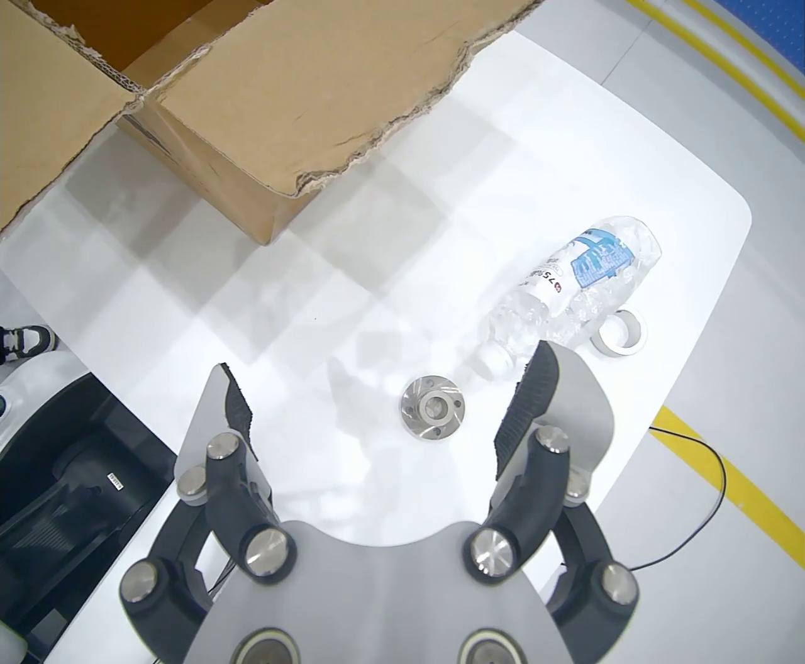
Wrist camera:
is the round metal flange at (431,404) more than 7 cm across
(yes/no) No.
Would the bottle need to be nudged right or left to be horizontally centred in the image? Left.
To get the round metal flange over to the bottle, would it have to go right or left in the image? Right.
In the photo, is the white tape roll right or left of the round metal flange? Right.
The bottle is the goal: which vertical direction on screen gets the round metal flange there? Up.
